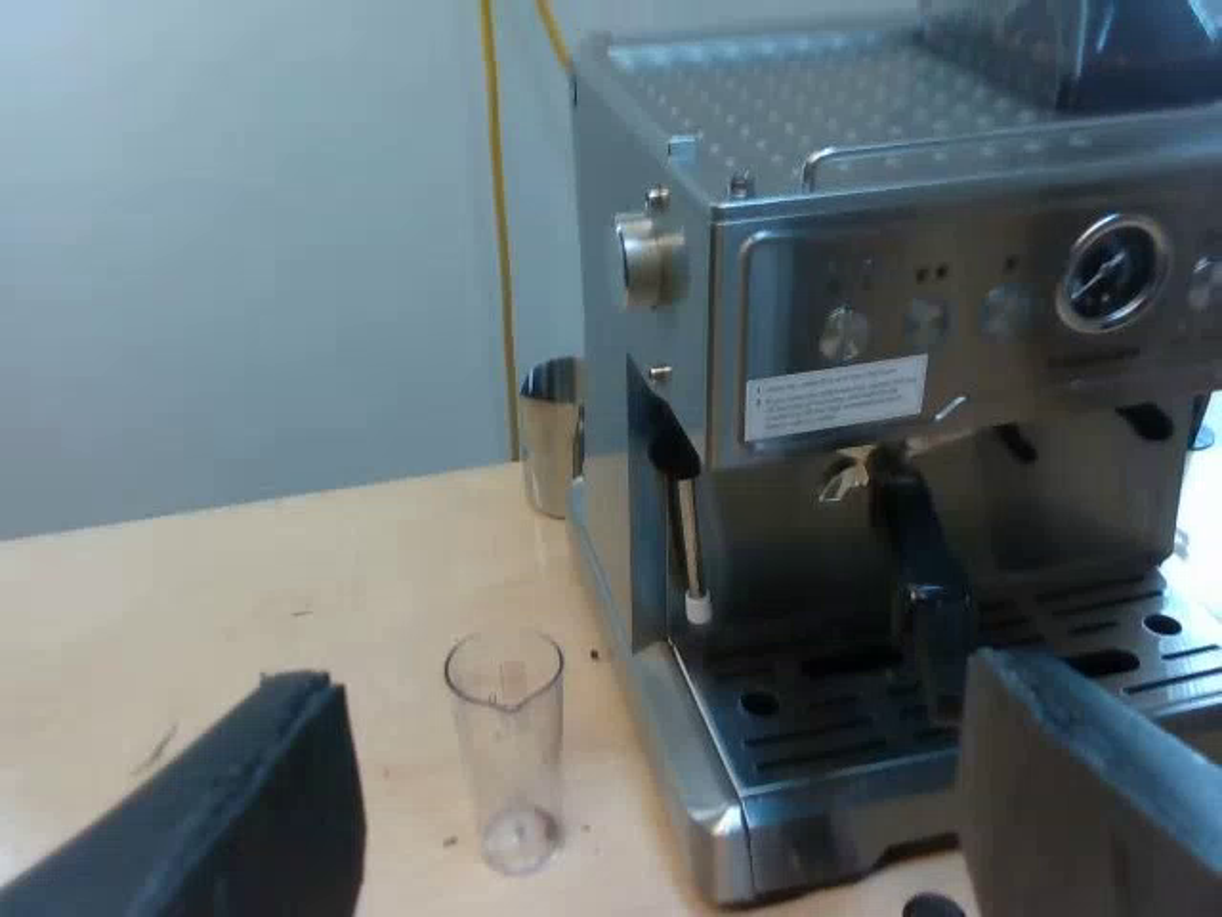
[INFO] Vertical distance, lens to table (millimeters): 444
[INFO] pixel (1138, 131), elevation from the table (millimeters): 325
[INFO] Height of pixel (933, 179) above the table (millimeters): 321
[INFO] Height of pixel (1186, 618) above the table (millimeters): 53
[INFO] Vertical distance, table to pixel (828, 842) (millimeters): 35
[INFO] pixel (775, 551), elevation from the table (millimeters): 104
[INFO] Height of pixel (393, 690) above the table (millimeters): 0
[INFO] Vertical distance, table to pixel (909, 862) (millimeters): 0
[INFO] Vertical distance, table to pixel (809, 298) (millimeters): 286
